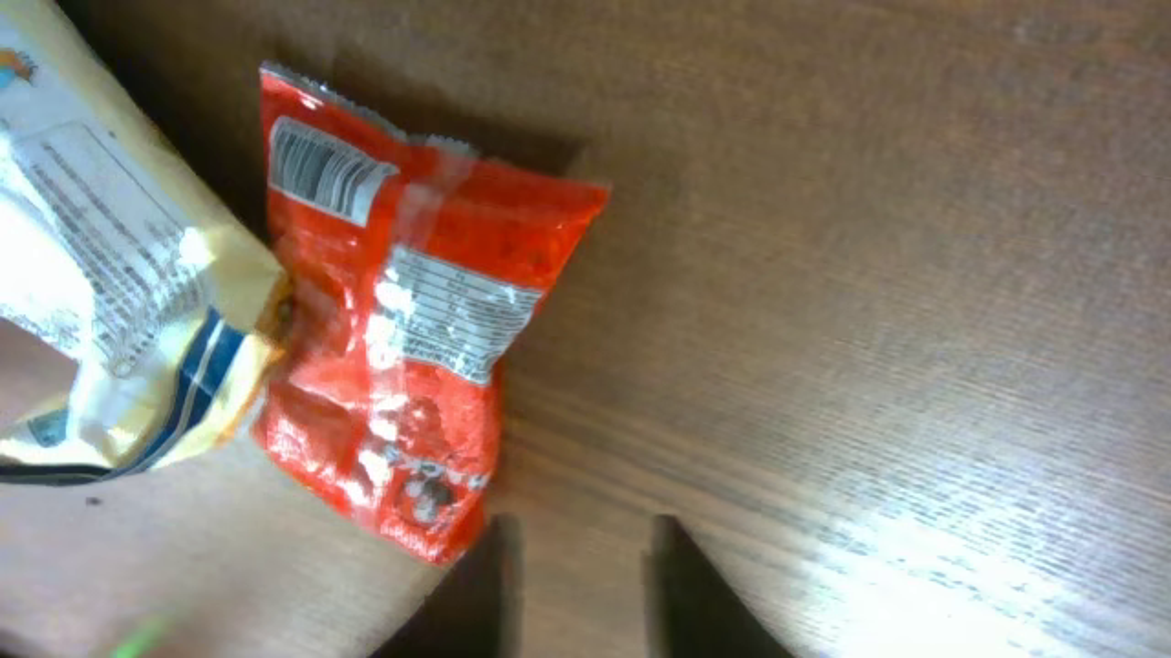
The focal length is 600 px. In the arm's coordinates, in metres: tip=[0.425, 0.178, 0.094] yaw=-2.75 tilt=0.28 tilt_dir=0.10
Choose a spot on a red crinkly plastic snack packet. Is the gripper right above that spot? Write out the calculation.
Red crinkly plastic snack packet: at (425, 234)
Spot straight below the gripper: (668, 332)
Offset right in the picture ~ -0.060 m
Offset up in the picture ~ 0.036 m
Picture right, in the arm's axes = (cos(yaw), sin(yaw)) = (cos(-2.75), sin(-2.75)) = (-0.924, -0.382)
Picture up, in the arm's axes = (-sin(yaw), cos(yaw)) = (0.382, -0.924)
Move = offset right * picture right + offset up * picture up = -0.060 * (-0.924, -0.382) + 0.036 * (0.382, -0.924) = (0.069, -0.010) m
New position = tip + move = (0.425, 0.178) + (0.069, -0.010) = (0.494, 0.168) m
Length of the move = sqrt(0.069**2 + (-0.010)**2) = 0.070 m
Lined up (within 0.02 m)? 0.070 >= 0.02, so no
